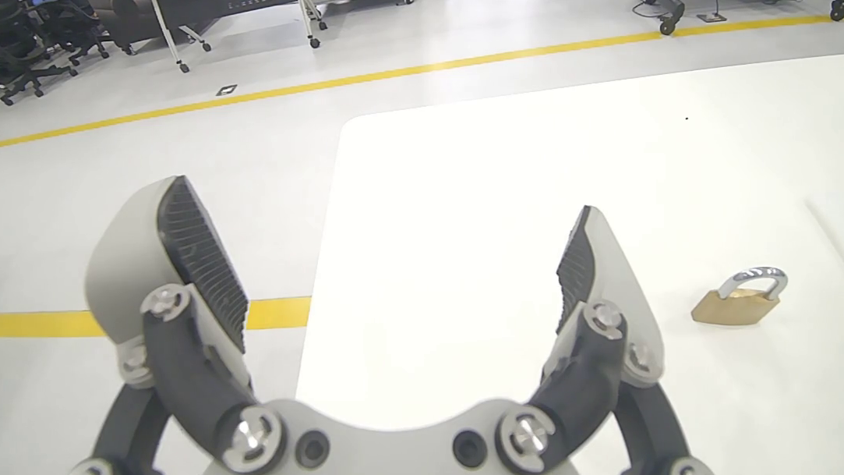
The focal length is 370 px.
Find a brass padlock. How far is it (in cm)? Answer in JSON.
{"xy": [731, 304], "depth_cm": 25.5}
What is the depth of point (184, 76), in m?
2.776
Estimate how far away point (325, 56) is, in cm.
256.4
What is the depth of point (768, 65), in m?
0.459
